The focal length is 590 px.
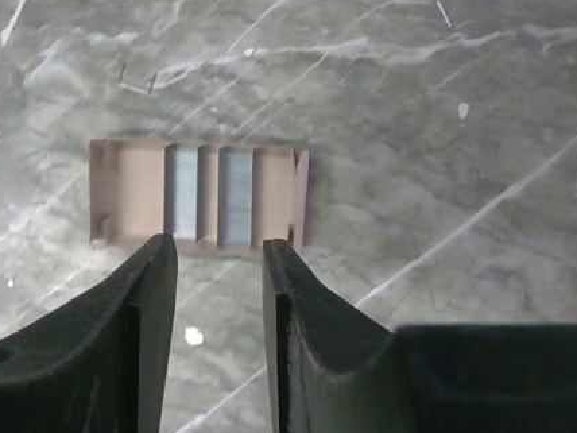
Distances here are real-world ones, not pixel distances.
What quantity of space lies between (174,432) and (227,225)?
3.44 inches

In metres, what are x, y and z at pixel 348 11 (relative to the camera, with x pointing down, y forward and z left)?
(-0.073, 0.206, -0.021)

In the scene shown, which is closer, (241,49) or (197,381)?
(241,49)

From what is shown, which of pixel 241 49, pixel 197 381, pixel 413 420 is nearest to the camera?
pixel 413 420

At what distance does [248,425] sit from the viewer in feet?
0.773

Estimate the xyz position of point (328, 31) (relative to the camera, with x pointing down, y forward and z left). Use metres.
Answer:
(-0.066, 0.207, -0.014)

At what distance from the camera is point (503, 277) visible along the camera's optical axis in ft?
0.731

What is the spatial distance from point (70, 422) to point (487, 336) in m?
0.045

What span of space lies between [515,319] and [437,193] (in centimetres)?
5.5

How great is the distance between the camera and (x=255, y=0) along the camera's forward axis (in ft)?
0.673

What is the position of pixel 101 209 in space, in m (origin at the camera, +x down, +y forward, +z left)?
(-0.003, 0.219, 0.072)

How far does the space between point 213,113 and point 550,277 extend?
5.38 inches

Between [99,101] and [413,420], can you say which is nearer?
[413,420]

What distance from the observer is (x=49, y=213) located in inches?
8.69

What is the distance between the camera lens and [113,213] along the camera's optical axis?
21.9 cm

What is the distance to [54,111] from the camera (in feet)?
0.700

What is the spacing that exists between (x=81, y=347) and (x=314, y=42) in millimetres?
157

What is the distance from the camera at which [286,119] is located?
0.213 metres

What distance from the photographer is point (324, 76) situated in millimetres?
210

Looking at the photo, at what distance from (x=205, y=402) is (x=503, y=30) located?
17.8 cm

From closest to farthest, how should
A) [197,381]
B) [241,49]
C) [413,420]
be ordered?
[413,420] < [241,49] < [197,381]

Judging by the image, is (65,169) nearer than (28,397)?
No

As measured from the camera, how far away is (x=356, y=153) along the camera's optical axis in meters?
0.215
